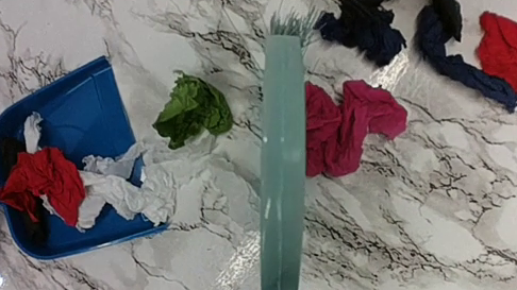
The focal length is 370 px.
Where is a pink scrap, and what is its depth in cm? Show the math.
Position in the image: (337, 131)
Edges: (356, 81), (356, 169)
Span in pixels = 169 - 81 = 88 px
Physical span ~ 5.1 cm
Depth = focal length * physical span / span in pixels = 370 * 5.1 / 88 = 21.4 cm
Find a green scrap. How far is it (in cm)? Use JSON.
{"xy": [198, 107], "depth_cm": 20.8}
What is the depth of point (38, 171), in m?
0.21
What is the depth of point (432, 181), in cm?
21.1
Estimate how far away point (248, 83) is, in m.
0.23
